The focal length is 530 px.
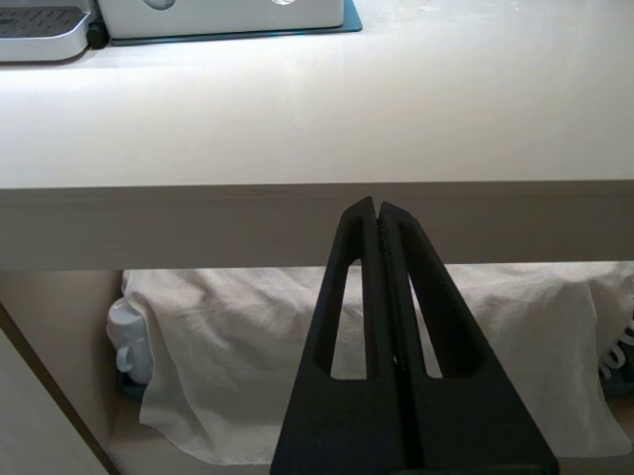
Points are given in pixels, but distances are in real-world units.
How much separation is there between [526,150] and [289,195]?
0.664ft

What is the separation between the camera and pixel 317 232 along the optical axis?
450 mm

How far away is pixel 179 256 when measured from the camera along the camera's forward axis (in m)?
0.475

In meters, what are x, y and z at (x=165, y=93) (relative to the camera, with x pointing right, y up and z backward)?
(-0.150, 0.142, -0.530)

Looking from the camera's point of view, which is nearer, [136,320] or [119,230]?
[119,230]

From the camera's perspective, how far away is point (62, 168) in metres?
0.442

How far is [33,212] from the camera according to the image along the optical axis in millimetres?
445

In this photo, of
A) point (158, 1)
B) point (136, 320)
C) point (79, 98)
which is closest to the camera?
point (79, 98)

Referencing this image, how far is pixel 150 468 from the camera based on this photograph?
81.2 cm

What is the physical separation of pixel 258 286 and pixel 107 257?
0.983ft

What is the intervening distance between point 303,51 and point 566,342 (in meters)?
0.514

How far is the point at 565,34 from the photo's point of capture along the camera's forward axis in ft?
2.003

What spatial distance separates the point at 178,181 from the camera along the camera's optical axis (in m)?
0.424

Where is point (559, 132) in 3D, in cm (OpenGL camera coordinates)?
(21.2, 9.2, -46.0)

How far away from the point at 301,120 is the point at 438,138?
0.124 m

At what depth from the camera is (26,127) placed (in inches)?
19.29

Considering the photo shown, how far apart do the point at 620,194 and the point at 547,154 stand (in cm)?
6.5

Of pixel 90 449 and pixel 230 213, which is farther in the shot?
pixel 90 449

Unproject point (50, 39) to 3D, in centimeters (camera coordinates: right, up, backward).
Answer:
(-28.5, 21.1, -57.2)

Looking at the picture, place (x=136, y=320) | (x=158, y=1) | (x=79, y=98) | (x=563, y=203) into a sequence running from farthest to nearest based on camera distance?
(x=136, y=320) → (x=158, y=1) → (x=79, y=98) → (x=563, y=203)

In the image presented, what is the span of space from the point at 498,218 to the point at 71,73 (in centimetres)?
46.0

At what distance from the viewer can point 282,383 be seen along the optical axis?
0.787m

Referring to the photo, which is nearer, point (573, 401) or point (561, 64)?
point (561, 64)
